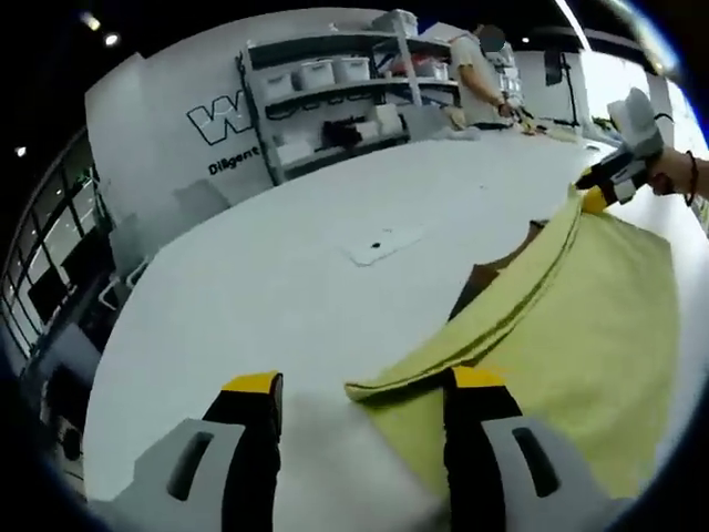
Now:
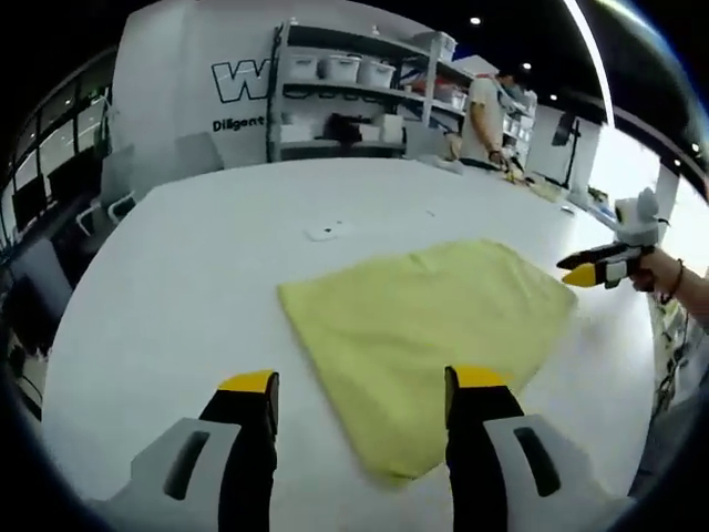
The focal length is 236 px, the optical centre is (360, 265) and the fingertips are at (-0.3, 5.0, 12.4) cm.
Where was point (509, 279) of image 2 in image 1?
[616, 248]
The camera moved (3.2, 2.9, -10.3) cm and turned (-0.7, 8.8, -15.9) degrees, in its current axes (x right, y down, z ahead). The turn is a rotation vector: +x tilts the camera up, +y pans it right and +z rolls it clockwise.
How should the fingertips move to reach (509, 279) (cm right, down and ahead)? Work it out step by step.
In image 1: (616, 248)
Lens distortion: too large to triangulate
Depth: about 27.8 cm
Right of the camera: about 20.6 cm
Down from the camera: about 2.0 cm
Offset = (right, down, depth) - fingertips = (20.6, 2.0, 27.8) - (-0.3, 5.0, 12.4) = (20.9, -3.0, 15.4) cm
Is that point where the fingertips would close? no
